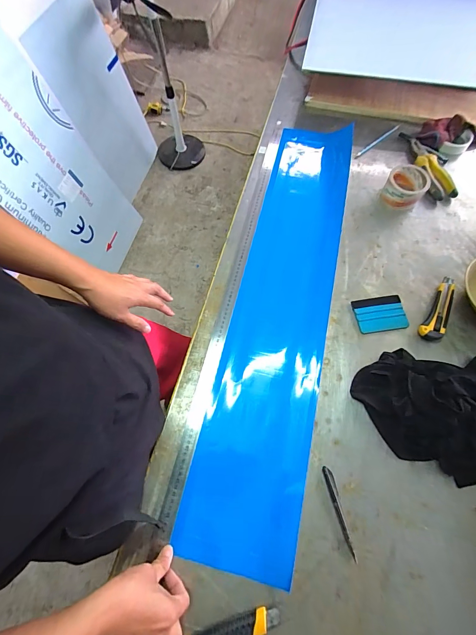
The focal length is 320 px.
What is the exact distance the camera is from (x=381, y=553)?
47.9cm

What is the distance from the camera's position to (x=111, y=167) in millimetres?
1622

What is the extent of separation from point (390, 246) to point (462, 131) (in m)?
0.40

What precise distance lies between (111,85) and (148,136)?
334 millimetres

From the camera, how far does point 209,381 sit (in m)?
0.62

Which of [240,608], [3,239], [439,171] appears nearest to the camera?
[3,239]

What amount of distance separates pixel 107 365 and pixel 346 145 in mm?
771

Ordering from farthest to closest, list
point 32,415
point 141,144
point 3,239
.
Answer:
1. point 141,144
2. point 3,239
3. point 32,415

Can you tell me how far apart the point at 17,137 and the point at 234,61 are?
1.79m

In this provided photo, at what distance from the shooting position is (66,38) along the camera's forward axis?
1.29 m

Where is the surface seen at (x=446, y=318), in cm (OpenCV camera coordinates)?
(40.0, 0.1, 61.9)

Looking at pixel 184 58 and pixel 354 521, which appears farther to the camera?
pixel 184 58

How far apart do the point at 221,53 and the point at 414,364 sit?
2630 millimetres

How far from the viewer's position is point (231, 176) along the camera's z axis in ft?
6.10

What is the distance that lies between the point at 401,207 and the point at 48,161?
48.72 inches

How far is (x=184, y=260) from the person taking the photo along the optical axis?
159.1cm

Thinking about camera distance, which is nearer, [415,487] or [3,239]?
[3,239]

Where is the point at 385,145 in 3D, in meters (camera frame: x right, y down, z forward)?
(0.378, -0.441, 0.828)

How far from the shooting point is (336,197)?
79.4 cm

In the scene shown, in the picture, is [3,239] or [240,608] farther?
[240,608]

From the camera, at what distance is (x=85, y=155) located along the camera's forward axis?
1372 millimetres

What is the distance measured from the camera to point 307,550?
482 millimetres

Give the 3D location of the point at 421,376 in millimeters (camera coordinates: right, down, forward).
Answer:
(312, 100, 546)
